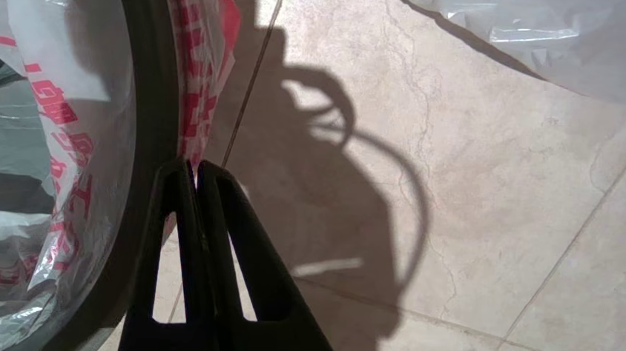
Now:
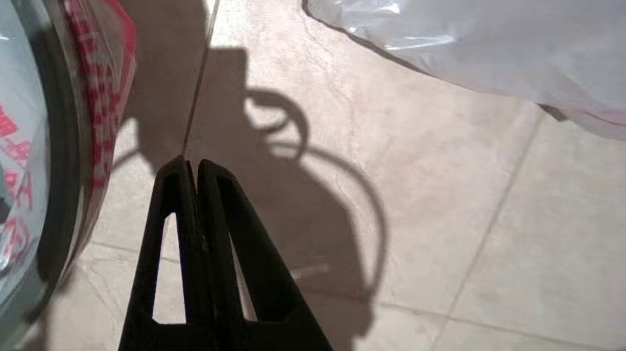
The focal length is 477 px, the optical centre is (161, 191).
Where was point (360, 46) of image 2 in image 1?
[450, 34]
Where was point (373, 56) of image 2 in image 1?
[462, 47]
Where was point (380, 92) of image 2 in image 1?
[463, 89]
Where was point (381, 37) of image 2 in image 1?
[485, 26]
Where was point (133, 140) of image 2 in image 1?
hidden
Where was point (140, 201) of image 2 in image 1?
hidden
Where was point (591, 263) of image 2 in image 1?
out of view
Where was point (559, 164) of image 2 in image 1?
out of view
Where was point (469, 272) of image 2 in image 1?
[535, 295]
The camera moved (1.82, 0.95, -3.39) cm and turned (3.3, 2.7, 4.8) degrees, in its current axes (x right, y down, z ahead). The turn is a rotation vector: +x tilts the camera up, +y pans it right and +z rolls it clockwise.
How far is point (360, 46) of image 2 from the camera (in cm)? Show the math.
Same point in image 1: (450, 34)
Lens distortion: small
Without the rotation = (450, 34) rotated by (-3.3, -2.7, -4.8) degrees = (403, 46)
Parallax in x = 403 − 360 = 43 px
Pixels from centre = 403 − 161 = 242 px
Depth = (focal length × move right − pixels from centre × move ahead) / parallax = (477 × 1.82 − 242 × (-3.39)) / 43 = (868.14 − (-820.38)) / 43 = 1688.52 / 43 = 39.3 cm
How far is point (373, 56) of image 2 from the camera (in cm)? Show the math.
Same point in image 1: (462, 47)
Lens distortion: small
Without the rotation = (462, 47) rotated by (-3.3, -2.7, -4.8) degrees = (416, 57)
Parallax in x = 416 − 373 = 43 px
Pixels from centre = 416 − 161 = 255 px
Depth = (focal length × move right − pixels from centre × move ahead) / parallax = (477 × 1.82 − 255 × (-3.39)) / 43 = (868.14 − (-864.45)) / 43 = 1732.59 / 43 = 40.3 cm
